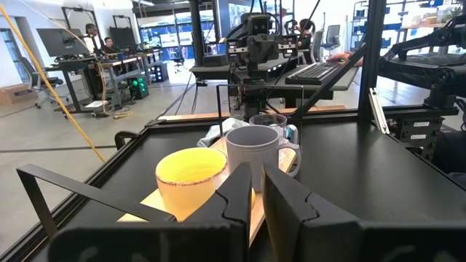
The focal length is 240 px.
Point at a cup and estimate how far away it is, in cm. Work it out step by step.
Location: (190, 169)
Opposite edges: (163, 201), (214, 149)
Apparent span = √((214 - 163)² + (201 - 149)²) = 73 px
Actual span ≈ 9.0 cm
Distance from the camera = focal length × actual span / apparent span = 240 × 9.0 / 73 = 29.6 cm
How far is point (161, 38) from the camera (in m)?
5.003
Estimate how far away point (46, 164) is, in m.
2.531
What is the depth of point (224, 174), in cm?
27.3
